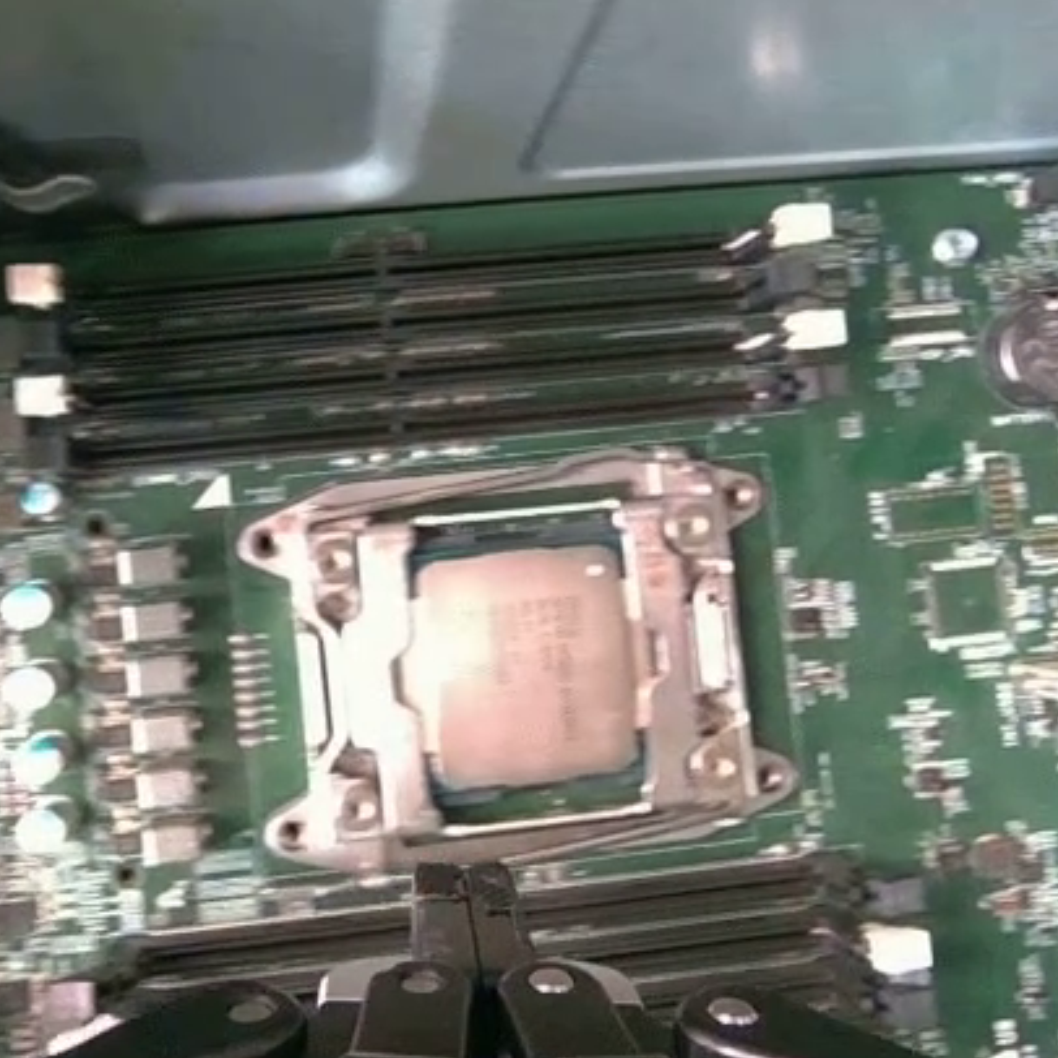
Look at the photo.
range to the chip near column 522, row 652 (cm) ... 19.3
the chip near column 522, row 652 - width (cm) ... 4.3
